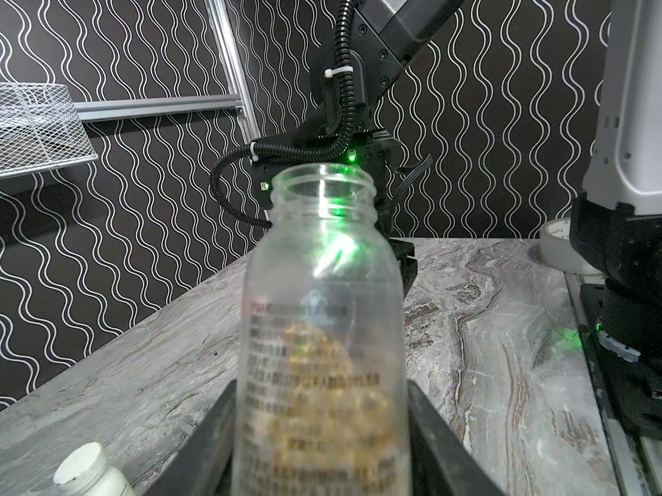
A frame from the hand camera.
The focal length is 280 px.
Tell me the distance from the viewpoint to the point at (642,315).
Approximately 249 mm.
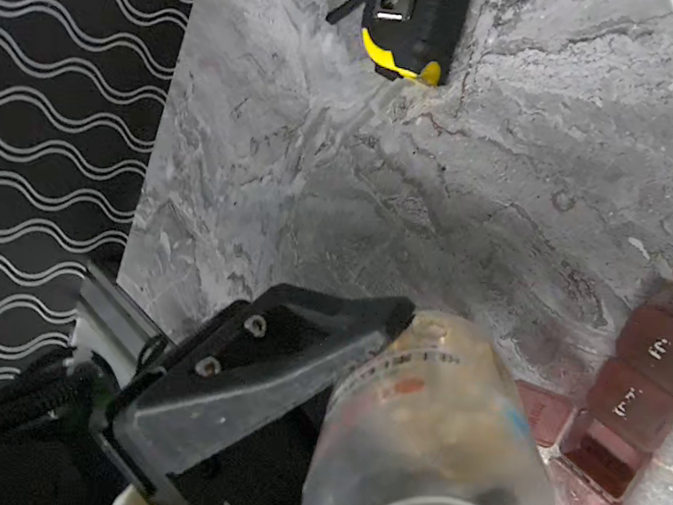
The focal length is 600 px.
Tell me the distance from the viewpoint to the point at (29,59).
Approximately 645 mm.
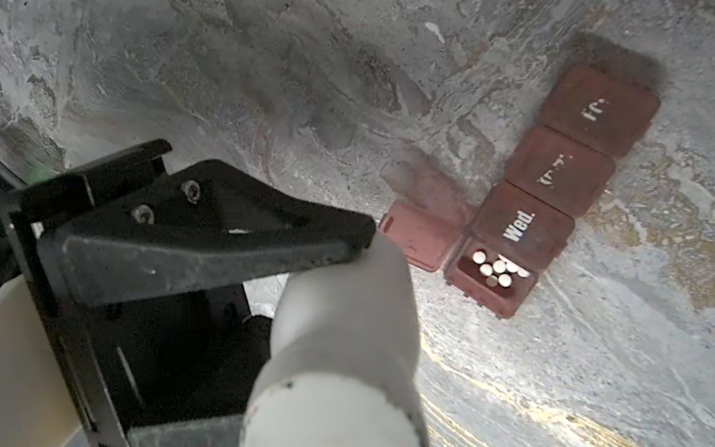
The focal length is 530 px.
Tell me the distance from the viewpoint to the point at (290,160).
Approximately 343 mm.
